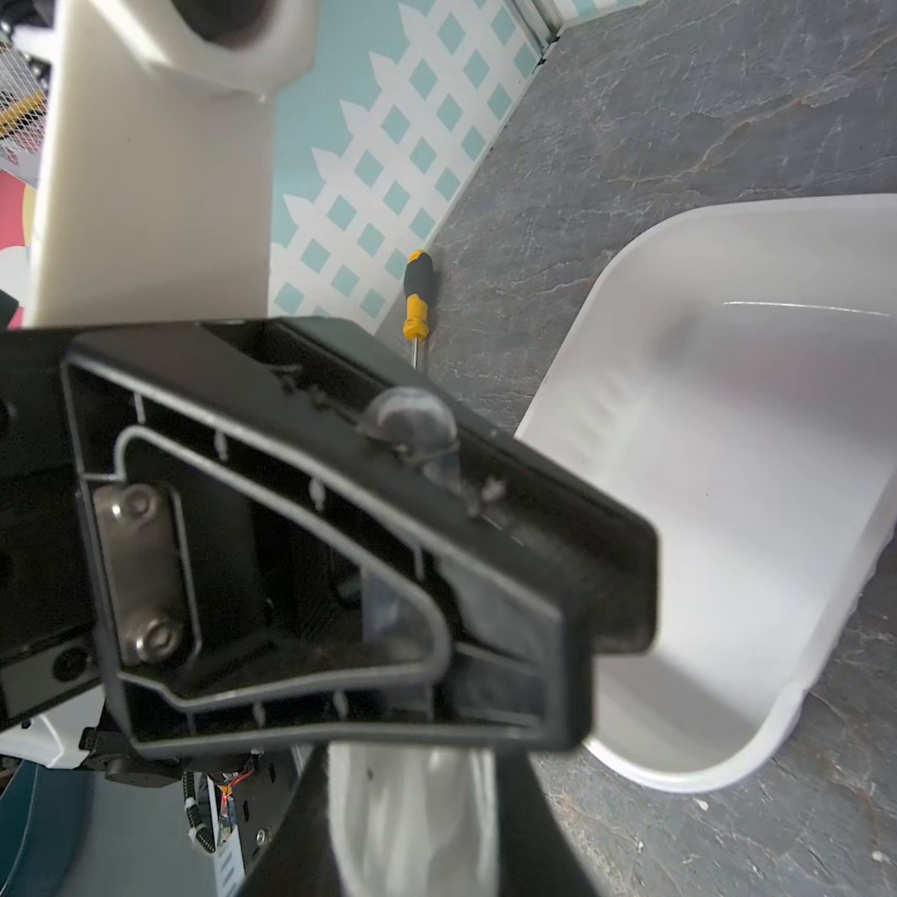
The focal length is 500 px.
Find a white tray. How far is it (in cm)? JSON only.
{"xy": [752, 387], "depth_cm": 27.6}
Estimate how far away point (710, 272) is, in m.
0.29
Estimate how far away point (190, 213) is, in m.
0.10
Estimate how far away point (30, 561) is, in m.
0.08
